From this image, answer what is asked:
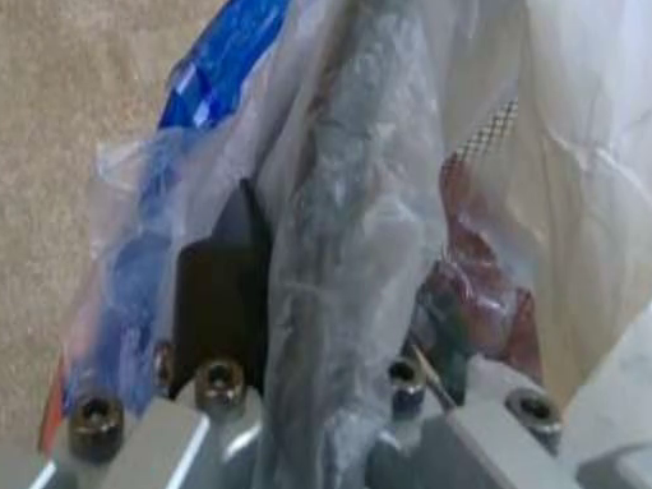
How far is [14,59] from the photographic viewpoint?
1.777ft

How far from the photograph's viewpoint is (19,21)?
1.830ft

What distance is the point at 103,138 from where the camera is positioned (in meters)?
0.563

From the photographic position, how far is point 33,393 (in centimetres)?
46.3
